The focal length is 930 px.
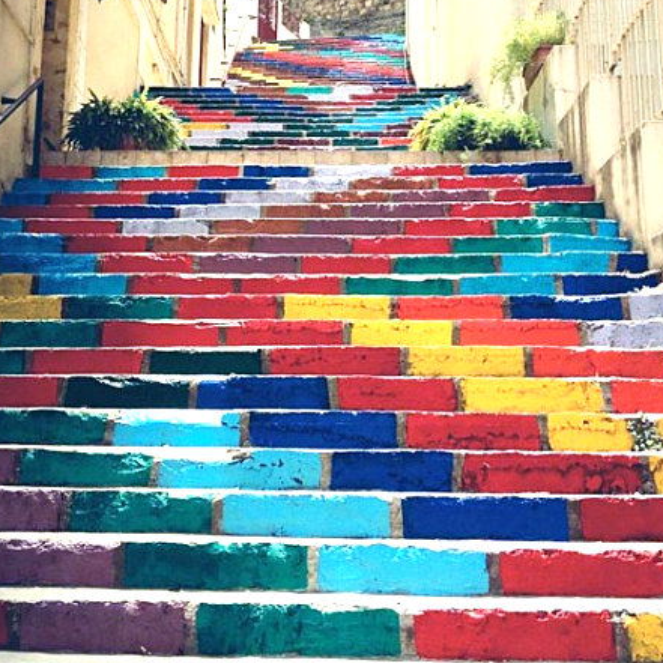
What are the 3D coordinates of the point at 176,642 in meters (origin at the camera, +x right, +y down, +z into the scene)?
(-0.48, 0.96, 2.85)

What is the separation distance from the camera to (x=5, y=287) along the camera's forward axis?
17.2 ft

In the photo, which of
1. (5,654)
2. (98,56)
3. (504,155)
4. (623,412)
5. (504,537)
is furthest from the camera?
(98,56)

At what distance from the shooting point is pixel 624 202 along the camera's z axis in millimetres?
5782

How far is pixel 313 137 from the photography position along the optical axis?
9534 mm

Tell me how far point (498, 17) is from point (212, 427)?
26.8 ft

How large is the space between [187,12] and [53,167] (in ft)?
31.8

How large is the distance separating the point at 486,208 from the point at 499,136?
5.07 ft

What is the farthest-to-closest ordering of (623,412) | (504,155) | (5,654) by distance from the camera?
(504,155) → (623,412) → (5,654)

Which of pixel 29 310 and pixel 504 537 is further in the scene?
pixel 29 310

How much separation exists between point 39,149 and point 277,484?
15.7 ft

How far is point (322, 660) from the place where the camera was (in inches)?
110

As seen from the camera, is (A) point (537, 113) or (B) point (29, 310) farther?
(A) point (537, 113)

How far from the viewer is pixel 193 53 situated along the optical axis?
16741 millimetres

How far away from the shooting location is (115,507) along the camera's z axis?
11.0 ft

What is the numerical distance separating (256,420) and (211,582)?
922 millimetres

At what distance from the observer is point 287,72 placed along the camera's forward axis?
18.0 metres

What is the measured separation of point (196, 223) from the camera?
6.08m

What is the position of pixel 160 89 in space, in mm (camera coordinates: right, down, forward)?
(-2250, -3177, 12159)

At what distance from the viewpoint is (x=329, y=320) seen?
468 cm

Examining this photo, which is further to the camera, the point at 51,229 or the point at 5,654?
the point at 51,229

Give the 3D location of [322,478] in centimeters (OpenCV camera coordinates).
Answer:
(-4, 56, 357)

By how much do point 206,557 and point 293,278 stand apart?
2.35 meters
